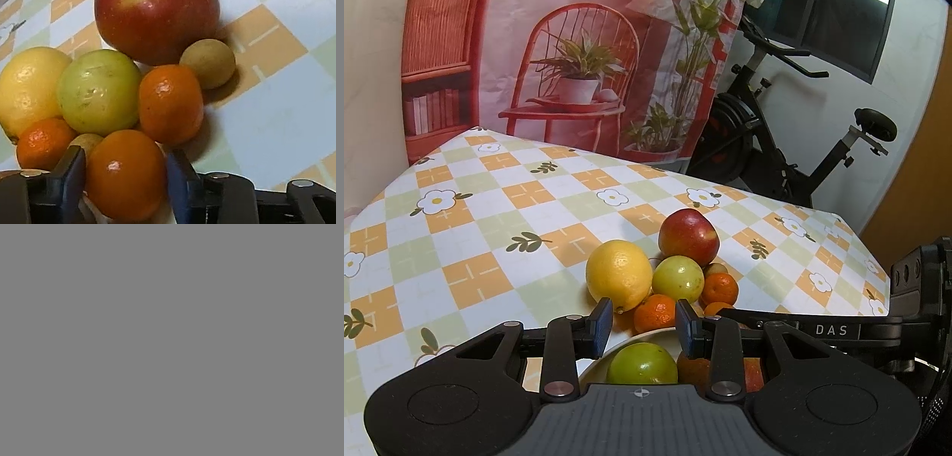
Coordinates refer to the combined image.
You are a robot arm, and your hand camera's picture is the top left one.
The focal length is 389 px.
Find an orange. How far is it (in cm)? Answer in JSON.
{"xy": [126, 172], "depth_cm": 13.3}
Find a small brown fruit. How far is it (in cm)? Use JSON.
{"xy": [208, 64], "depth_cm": 18.0}
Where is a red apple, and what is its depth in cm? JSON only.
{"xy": [156, 9], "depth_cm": 18.7}
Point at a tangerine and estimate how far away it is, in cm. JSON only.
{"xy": [172, 103], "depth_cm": 15.9}
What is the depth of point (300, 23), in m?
0.186
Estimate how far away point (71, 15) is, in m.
0.371
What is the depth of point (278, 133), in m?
0.152
